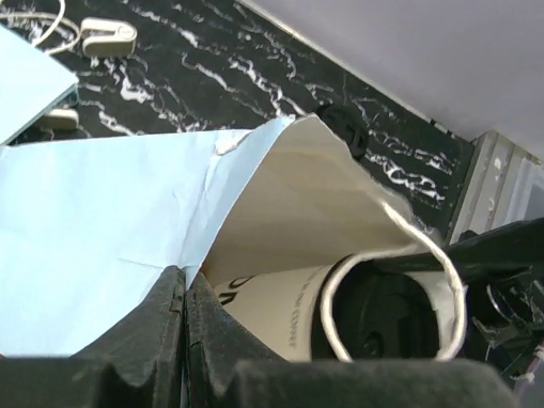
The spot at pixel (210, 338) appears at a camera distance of 0.085m.
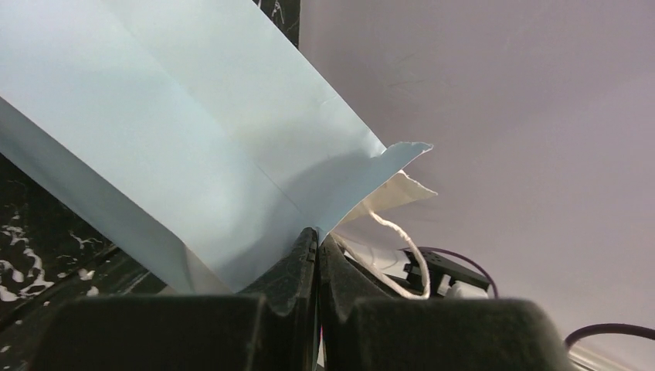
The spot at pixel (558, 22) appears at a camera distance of 0.462m.
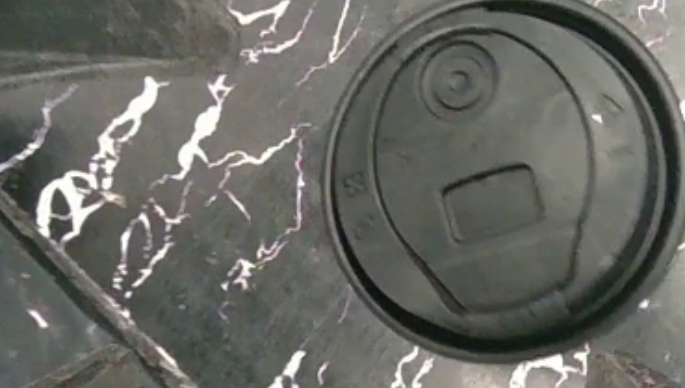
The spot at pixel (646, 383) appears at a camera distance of 0.118m.
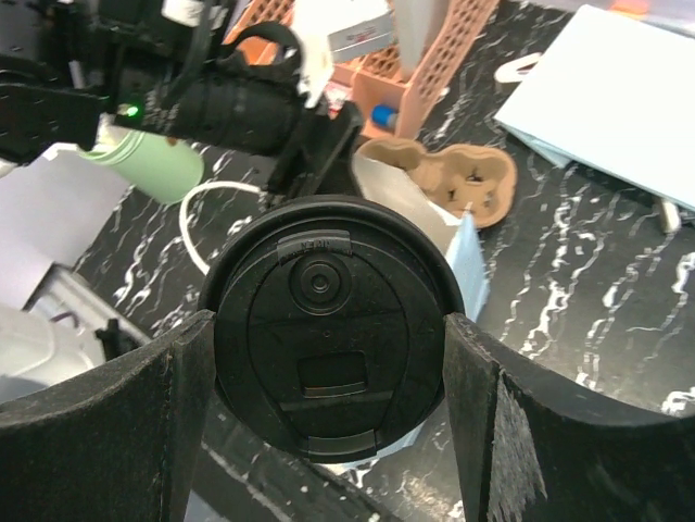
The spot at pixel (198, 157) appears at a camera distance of 0.791m.
